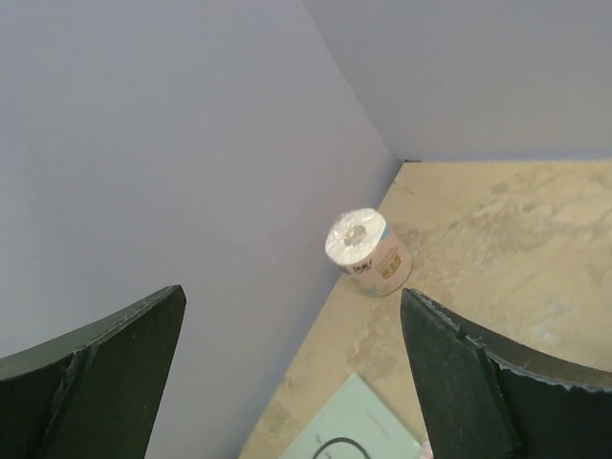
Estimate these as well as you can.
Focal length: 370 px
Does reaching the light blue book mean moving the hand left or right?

right

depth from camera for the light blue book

approximately 20.0 in

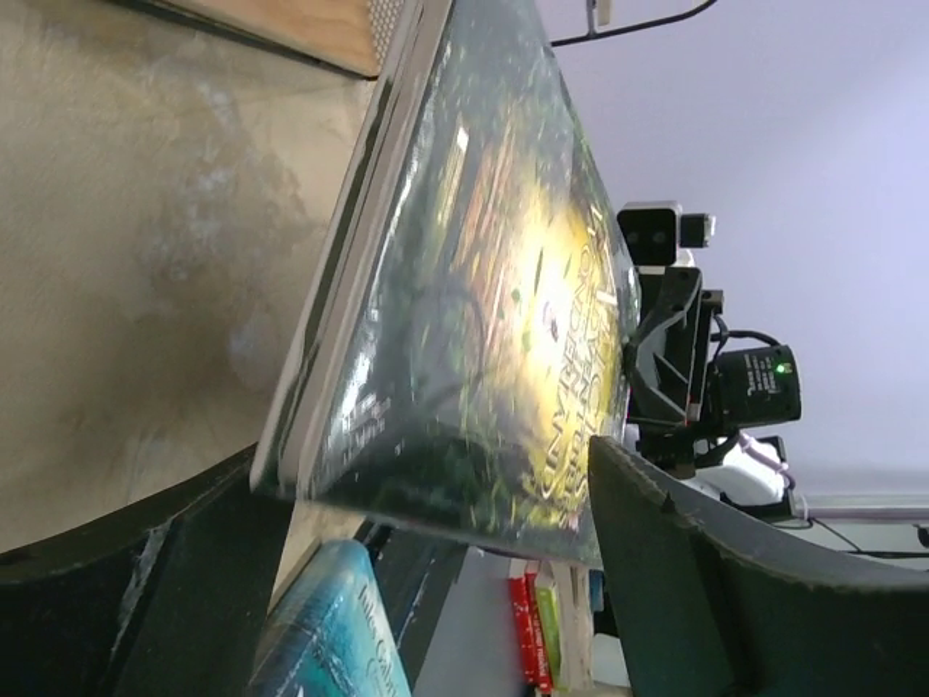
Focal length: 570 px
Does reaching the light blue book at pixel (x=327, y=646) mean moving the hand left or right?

left

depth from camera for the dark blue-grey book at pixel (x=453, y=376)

approximately 5.1 in

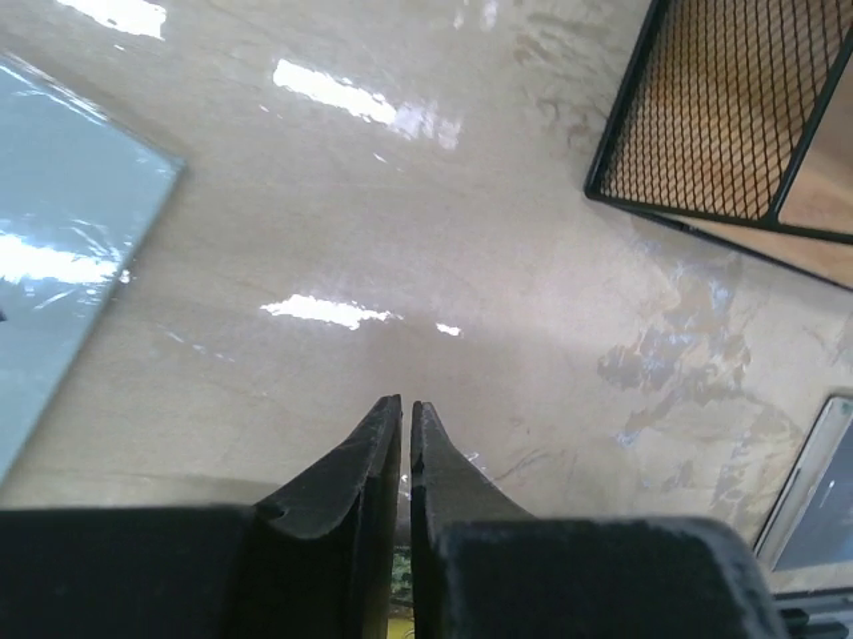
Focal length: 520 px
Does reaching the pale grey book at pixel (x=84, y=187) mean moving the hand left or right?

left

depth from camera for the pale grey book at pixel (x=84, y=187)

approximately 6.2 in

